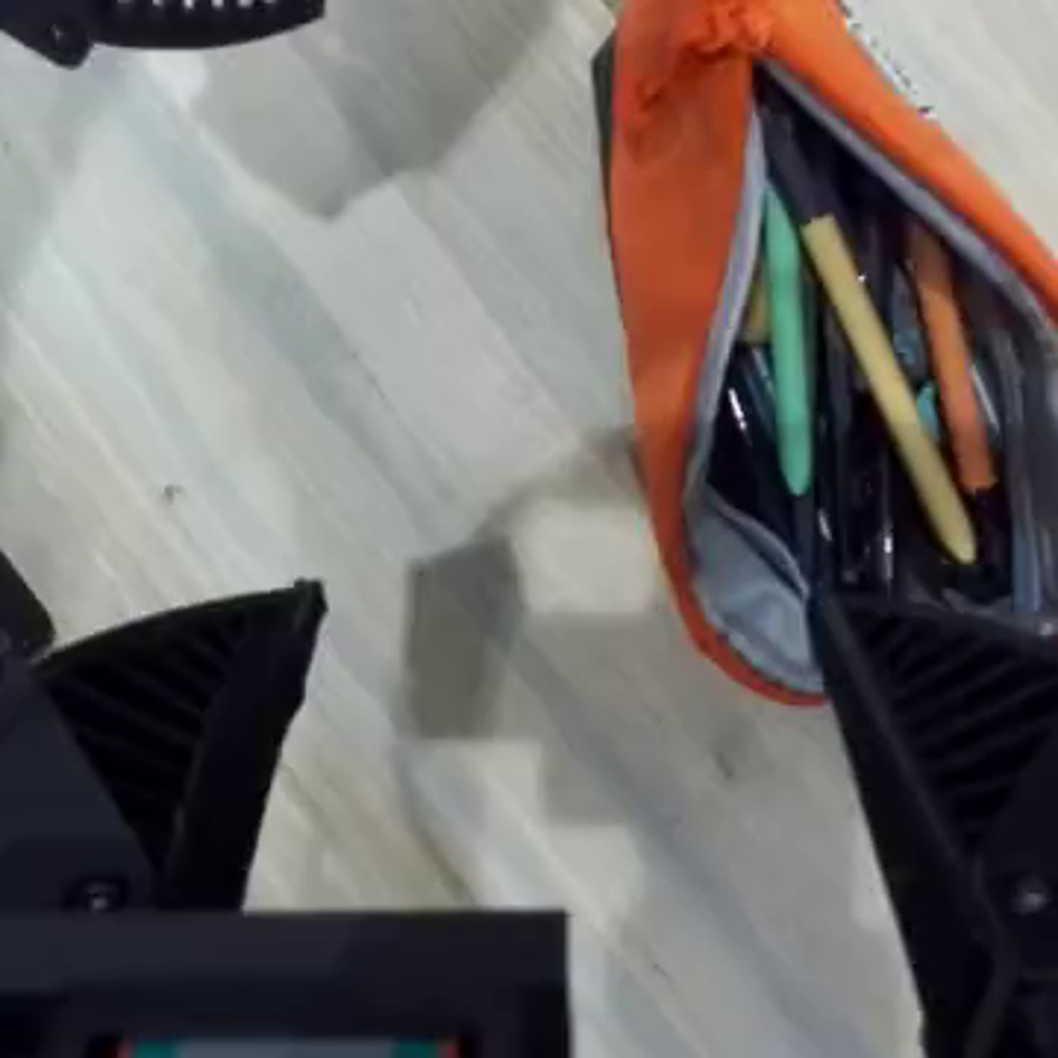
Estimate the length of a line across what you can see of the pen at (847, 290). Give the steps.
True size ≈ 14.1 cm
Edges: (771, 122), (970, 561)
Apparent size = √((970 − 771)² + (561 − 122)²) = 482 px
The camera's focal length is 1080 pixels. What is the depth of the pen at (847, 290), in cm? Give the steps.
Distance from the camera = focal length × true size / apparent size = 1080 × 14.1 / 482 = 31.6 cm
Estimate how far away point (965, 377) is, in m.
0.323
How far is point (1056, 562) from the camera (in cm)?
30.4
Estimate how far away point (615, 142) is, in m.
0.331
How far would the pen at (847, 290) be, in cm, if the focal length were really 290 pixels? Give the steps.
Distance from the camera = focal length × true size / apparent size = 290 × 14.1 / 482 = 8.5 cm
